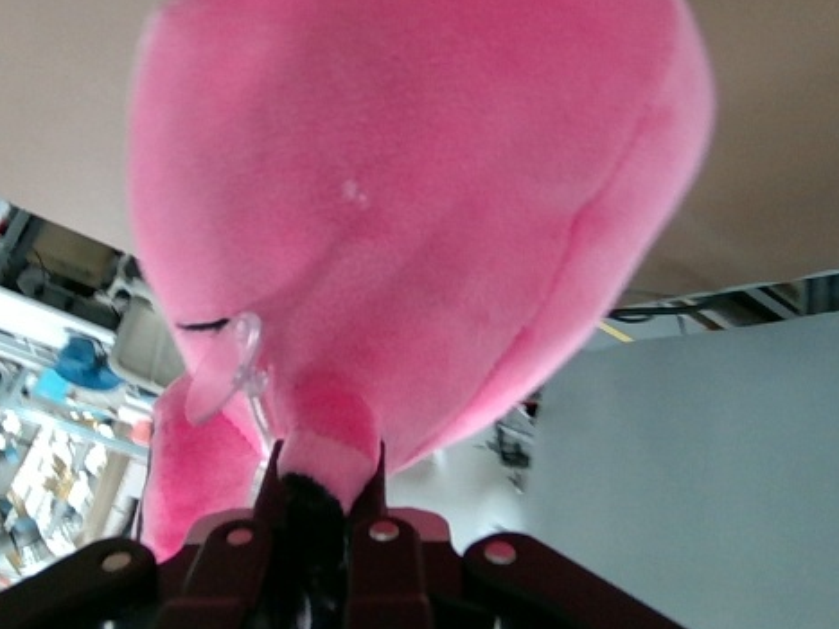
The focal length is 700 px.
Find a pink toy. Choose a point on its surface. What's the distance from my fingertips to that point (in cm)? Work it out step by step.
Where the fingertips would meet: pixel (328, 475), depth: about 16.4 cm
Pink toy: pixel (419, 112), depth: about 14.0 cm
Forward = object depth - fingertip depth = 14.0 - 16.4 = -2.4 cm
Right of the fingertips: about 2.0 cm
Down from the fingertips: about -8.2 cm
Total distance = sqrt(forward^2 + right^2 + down^2) = sqrt((-2.4)^2 + 2.0^2 + (-8.2)^2) = 8.8 cm
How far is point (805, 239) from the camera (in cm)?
77.0
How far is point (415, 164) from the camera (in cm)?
14.1
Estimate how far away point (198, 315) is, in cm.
15.5
